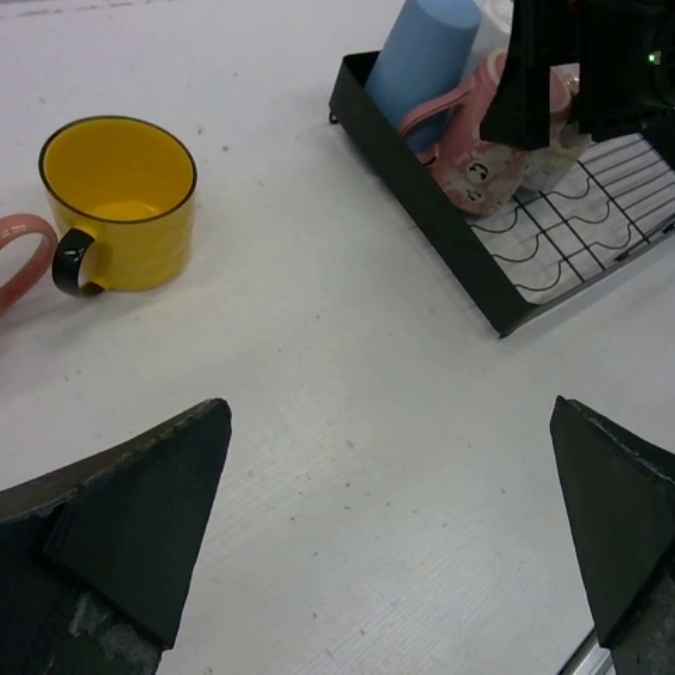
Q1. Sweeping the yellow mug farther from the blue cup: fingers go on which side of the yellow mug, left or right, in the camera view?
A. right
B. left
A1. A.

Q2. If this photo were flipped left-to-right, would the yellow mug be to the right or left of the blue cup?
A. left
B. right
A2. B.

